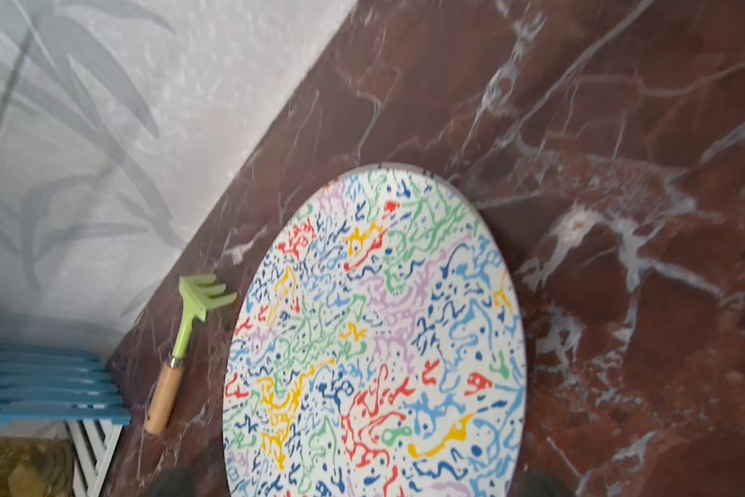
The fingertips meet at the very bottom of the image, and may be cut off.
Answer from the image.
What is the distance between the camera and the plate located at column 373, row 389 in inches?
around 9.8in

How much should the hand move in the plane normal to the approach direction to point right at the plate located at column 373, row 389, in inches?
0.4in to the right; 3.7in down

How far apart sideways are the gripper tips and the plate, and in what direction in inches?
0.4in to the right

